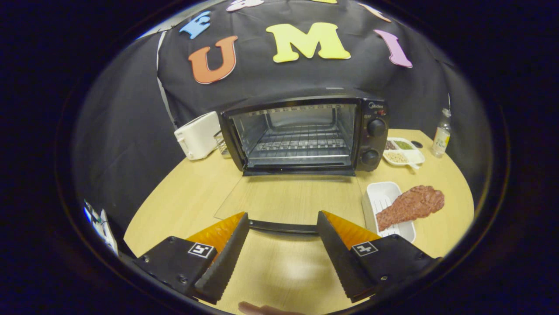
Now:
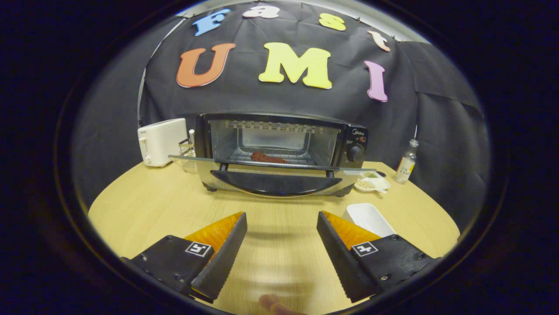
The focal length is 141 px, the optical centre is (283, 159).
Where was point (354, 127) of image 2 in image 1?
[370, 100]
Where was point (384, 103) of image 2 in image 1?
[410, 69]
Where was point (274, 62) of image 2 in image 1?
[283, 43]
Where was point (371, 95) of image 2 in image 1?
[394, 61]
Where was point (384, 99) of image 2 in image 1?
[409, 64]
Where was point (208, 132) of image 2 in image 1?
[233, 126]
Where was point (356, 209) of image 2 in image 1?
[376, 190]
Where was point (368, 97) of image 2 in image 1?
[392, 64]
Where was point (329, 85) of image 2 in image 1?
[347, 55]
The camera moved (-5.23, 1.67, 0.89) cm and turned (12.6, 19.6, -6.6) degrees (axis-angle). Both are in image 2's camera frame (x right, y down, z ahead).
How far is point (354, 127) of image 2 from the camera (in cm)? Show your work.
Same point in image 1: (370, 100)
Lens distortion: too large to triangulate
Depth by eye ~ 24.0 cm
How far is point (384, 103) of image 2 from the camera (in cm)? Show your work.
Same point in image 1: (410, 69)
Lens distortion: too large to triangulate
Depth by eye ~ 62.1 cm
